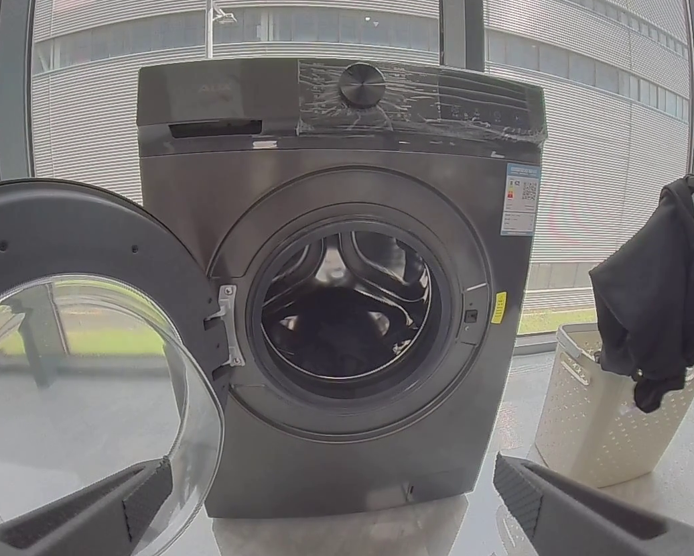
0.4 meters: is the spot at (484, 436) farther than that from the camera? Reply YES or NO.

YES

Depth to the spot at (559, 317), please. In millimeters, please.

1421 millimeters

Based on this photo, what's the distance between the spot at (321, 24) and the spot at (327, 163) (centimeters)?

80.4 centimeters

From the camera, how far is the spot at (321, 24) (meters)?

0.929 meters

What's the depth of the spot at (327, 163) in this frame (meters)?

0.437 meters

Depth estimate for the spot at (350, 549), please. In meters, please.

0.572 meters

